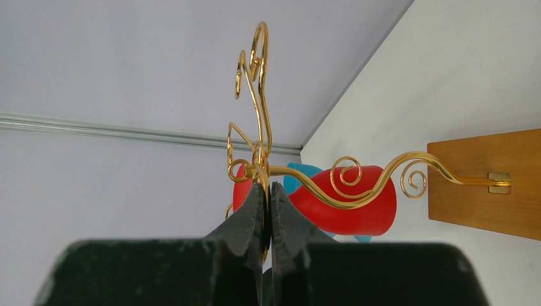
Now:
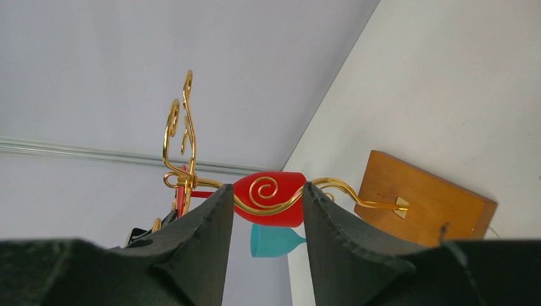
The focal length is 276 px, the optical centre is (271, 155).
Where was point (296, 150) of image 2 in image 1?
[323, 125]
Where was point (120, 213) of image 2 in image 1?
[133, 195]
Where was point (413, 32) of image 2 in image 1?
out of view
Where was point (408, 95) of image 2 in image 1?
[498, 67]
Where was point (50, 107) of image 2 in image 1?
[46, 77]
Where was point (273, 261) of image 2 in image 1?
hidden
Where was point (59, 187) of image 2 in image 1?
[63, 168]
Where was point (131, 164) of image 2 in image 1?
[140, 140]
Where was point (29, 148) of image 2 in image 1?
[24, 124]
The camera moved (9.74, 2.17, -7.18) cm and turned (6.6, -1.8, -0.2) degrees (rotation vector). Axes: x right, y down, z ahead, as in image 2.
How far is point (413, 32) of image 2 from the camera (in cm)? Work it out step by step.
Match in image 1: out of view, so can't triangulate
Depth ~ 44.9 cm
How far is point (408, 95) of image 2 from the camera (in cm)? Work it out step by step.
Match in image 1: (498, 67)
Lens distortion: small
With the camera's turn undone = (498, 67) rotated by (-6.6, 1.8, 0.2) degrees = (506, 100)
Shift in x = 506 - 408 = 98 px
Pixels from centre = 506 - 271 = 235 px
Depth = (focal length * move right - pixels from centre * move ahead) / shift = (276 * 9.74 - 235 * (-7.18)) / 98 = (2688.24 - (-1687.3)) / 98 = 4375.54 / 98 = 44.6 cm
